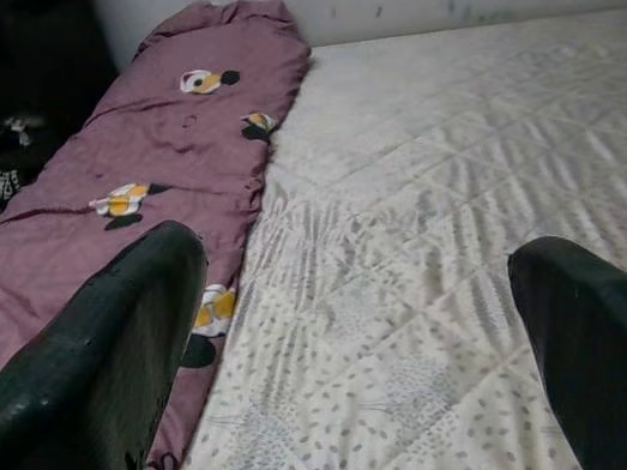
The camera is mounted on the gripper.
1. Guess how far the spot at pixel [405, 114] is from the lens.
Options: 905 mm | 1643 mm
905 mm
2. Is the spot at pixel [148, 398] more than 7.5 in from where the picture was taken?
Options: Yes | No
No
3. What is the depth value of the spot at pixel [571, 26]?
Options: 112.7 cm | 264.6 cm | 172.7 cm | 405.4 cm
112.7 cm
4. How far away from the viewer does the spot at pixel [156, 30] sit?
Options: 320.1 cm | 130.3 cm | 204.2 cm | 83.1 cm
130.3 cm
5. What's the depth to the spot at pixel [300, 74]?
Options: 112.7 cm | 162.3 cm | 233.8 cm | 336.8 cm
112.7 cm
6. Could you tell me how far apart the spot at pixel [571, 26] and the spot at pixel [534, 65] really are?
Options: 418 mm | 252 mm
252 mm
